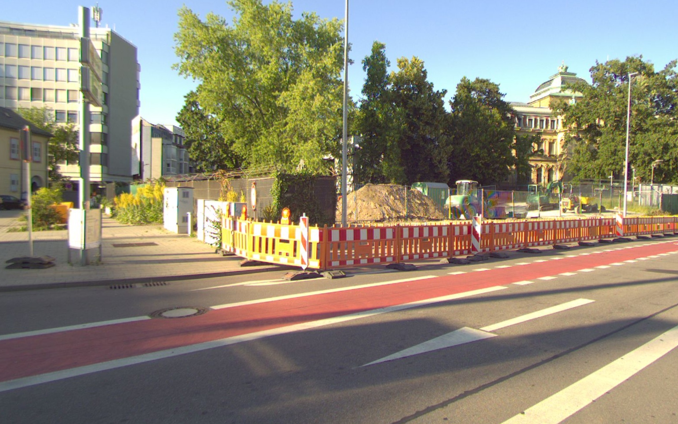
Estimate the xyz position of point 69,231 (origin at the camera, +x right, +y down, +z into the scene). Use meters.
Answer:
(-6.32, 0.44, 10.67)

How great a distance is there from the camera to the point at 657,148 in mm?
55937

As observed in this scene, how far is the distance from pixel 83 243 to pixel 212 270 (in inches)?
123

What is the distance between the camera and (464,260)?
11.9 metres

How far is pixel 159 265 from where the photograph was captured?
10.4 meters

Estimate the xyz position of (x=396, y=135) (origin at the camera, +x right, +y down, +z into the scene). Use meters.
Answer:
(6.10, -7.69, 45.54)

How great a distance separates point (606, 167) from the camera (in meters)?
66.6

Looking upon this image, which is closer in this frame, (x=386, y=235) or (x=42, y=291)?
(x=42, y=291)

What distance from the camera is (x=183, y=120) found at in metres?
51.3

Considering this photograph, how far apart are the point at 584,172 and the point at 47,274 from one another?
79926mm

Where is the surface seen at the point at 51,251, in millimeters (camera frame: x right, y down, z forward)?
(-7715, 1020, 12232)

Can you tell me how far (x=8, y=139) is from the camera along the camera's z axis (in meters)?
53.7

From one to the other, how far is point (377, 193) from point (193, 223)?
10694mm

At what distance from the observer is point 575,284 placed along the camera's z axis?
8.14 m

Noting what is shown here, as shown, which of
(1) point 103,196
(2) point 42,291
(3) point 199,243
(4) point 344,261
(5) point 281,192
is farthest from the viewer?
(1) point 103,196

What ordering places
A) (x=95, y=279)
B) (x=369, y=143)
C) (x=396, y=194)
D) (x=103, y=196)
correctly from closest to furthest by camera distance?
(x=95, y=279) < (x=396, y=194) < (x=103, y=196) < (x=369, y=143)

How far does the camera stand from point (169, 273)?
9571 millimetres

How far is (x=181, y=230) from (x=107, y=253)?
19.7ft

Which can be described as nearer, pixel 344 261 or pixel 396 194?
pixel 344 261

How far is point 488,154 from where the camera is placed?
175ft

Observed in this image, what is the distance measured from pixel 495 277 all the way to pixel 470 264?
2220 mm

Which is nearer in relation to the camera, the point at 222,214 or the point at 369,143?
the point at 222,214

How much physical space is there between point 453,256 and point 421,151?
1746 inches
